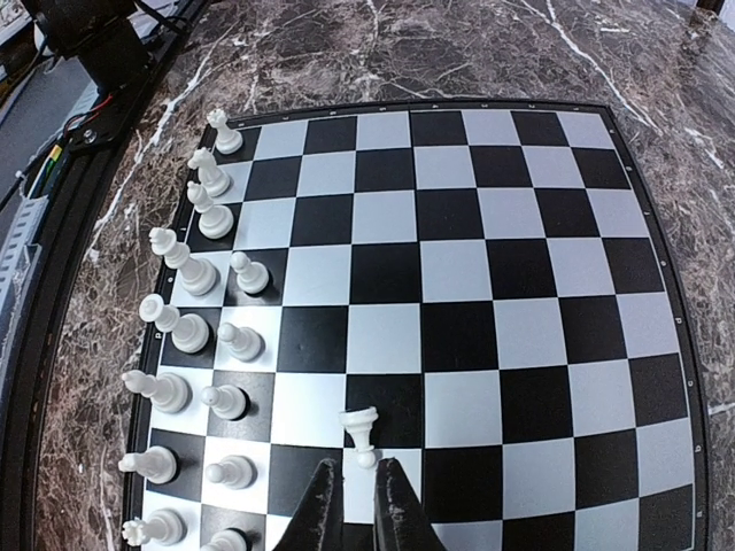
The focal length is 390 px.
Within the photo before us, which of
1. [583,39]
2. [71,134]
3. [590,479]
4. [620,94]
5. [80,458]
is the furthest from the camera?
[71,134]

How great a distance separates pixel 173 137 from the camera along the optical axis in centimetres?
27.8

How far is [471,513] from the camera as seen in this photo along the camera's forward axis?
0.431 feet

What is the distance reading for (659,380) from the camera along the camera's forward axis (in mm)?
139

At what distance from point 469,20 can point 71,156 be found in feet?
1.291

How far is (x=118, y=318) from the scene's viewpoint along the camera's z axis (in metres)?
0.212

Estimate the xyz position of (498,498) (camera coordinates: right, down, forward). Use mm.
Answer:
(56, 88, 132)

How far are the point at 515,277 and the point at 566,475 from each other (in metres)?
0.091

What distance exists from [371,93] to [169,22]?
0.958ft

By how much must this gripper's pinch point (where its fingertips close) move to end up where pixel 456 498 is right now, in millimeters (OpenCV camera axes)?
(39, 35, 41)

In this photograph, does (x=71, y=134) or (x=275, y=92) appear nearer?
(x=275, y=92)

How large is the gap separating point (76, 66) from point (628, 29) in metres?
0.686

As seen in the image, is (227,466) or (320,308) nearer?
(227,466)

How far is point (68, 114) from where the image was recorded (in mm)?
337

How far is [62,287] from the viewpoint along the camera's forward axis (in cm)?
23.0

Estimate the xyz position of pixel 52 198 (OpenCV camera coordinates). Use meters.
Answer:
(-0.273, -0.070, 0.276)

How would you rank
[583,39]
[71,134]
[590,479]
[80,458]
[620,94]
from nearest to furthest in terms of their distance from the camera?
[590,479] < [80,458] < [620,94] < [583,39] < [71,134]

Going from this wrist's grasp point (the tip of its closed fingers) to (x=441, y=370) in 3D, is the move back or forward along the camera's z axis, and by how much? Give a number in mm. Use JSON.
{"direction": "forward", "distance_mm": 65}

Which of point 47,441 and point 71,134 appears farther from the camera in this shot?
point 71,134

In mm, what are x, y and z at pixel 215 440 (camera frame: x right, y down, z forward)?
(-63, 73, 158)

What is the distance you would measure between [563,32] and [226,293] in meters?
0.360

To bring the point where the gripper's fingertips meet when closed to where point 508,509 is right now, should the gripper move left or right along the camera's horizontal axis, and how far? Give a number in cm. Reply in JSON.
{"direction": "right", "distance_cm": 6.0}

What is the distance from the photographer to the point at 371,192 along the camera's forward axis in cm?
20.4

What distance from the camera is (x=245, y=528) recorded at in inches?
5.47

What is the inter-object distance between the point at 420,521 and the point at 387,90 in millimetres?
271

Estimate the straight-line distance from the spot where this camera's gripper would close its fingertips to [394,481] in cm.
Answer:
1.9

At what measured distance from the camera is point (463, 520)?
131 millimetres
